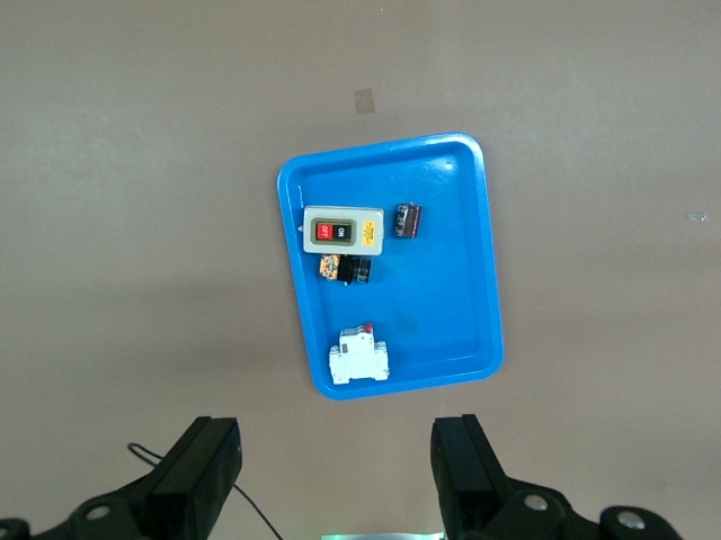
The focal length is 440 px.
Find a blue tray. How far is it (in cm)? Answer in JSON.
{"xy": [429, 298], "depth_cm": 61.1}
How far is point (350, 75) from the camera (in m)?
0.559
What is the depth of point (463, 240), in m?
0.596
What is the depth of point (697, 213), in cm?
59.1
